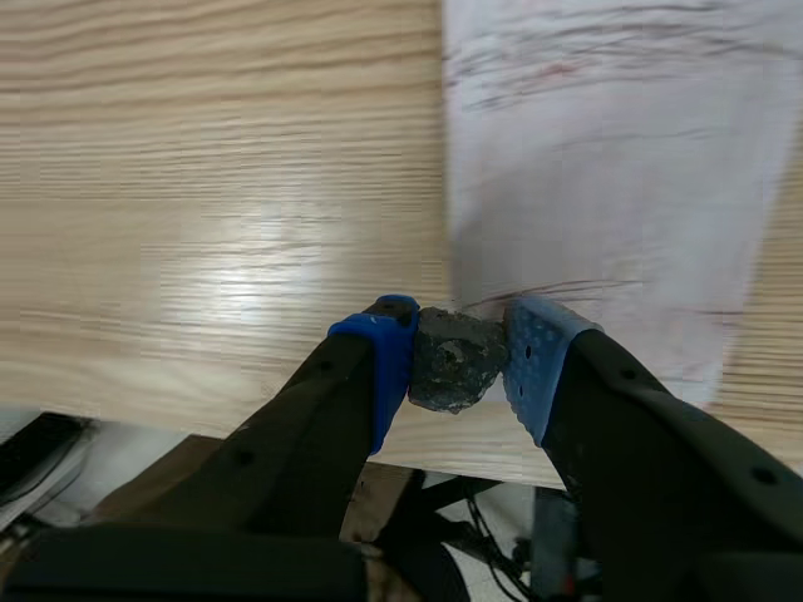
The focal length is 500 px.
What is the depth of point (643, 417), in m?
0.083
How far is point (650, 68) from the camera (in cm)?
8.5
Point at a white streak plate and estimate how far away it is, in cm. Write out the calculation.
Pixel: (601, 162)
Endpoints: (448, 203), (772, 203)
Size in the image = 772 - 448 = 324 px
Real size ~ 6.1 cm
Distance from the camera = focal length * real size / size in the image = 500 * 6.1 / 324 = 9.4 cm
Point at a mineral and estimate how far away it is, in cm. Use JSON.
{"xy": [454, 359], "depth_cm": 12.7}
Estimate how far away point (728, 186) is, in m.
0.091
